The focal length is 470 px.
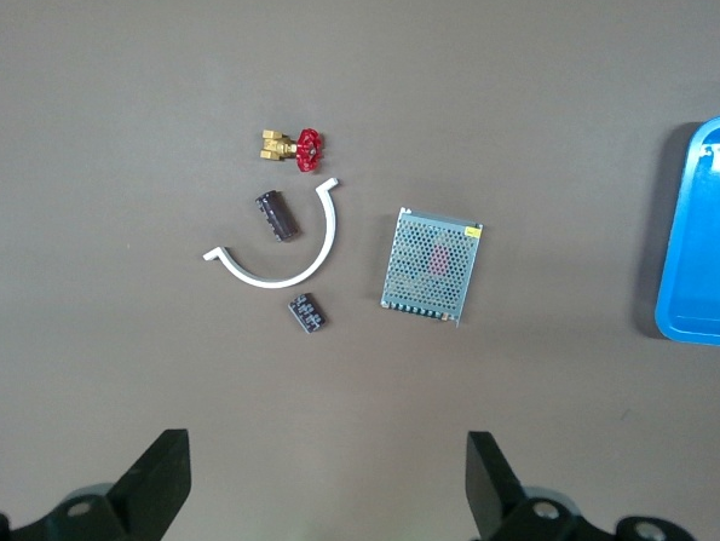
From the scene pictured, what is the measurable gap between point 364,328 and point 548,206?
0.918ft

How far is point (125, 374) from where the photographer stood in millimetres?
667

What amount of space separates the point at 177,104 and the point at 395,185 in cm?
29.8

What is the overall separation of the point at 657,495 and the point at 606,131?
49.0 cm

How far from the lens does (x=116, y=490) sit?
0.115 m

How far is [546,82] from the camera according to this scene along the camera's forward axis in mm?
560

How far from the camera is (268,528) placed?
0.688m

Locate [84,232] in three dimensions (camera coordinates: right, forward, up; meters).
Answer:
(-0.379, 0.638, 0.051)

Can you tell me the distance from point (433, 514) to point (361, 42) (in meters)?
0.641

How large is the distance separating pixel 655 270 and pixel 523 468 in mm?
314

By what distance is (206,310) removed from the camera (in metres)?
0.642

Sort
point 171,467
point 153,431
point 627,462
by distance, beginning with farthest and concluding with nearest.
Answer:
1. point 153,431
2. point 627,462
3. point 171,467

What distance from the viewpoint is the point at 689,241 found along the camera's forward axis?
572mm

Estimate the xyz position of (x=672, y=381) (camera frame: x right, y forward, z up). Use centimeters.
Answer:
(40.5, 60.3, -14.5)

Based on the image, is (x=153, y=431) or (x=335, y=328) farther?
(x=153, y=431)

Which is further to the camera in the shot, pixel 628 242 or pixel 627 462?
pixel 627 462

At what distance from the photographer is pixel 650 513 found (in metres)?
0.634

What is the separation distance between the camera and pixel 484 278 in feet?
1.979

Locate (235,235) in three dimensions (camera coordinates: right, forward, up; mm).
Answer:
(-165, 622, 46)

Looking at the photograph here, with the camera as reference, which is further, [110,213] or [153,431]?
[153,431]

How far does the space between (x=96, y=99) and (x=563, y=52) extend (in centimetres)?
58.6

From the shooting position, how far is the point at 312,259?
0.618 metres

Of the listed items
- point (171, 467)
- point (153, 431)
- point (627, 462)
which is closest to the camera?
point (171, 467)
